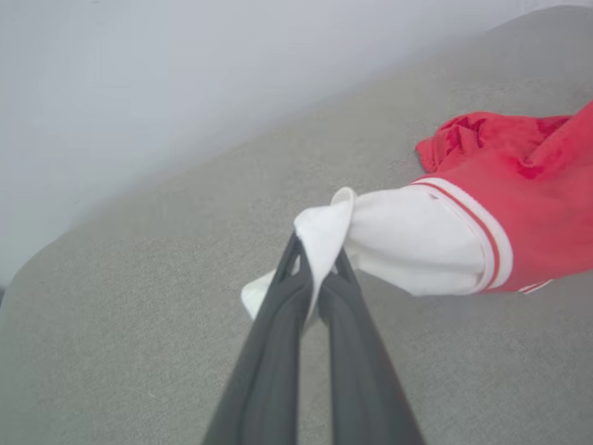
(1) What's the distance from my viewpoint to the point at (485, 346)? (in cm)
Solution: 25.8
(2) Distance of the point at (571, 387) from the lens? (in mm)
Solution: 232
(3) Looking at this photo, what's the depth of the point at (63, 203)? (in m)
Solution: 0.622
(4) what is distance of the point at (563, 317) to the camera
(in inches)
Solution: 10.0
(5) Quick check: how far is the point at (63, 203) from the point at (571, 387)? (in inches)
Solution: 32.1
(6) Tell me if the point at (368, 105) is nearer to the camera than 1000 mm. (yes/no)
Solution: Yes.
